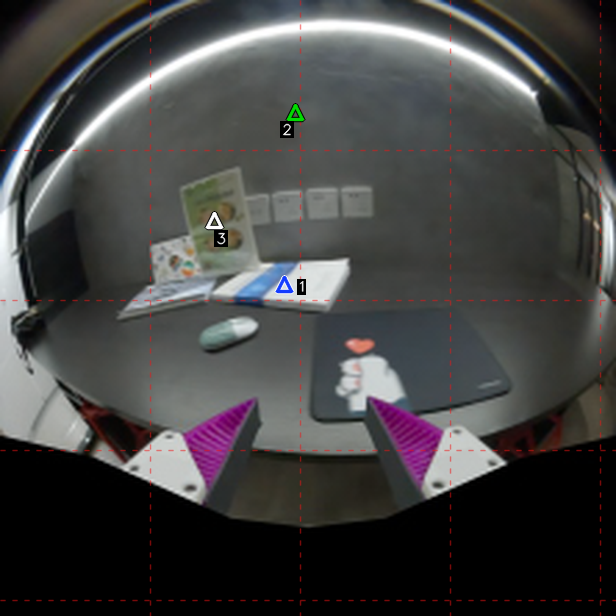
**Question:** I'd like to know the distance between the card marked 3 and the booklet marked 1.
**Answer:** 30.7 cm

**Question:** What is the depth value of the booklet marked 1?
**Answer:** 57.7 cm

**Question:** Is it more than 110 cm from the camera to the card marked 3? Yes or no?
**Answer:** No

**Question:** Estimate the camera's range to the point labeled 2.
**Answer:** 53.7 cm

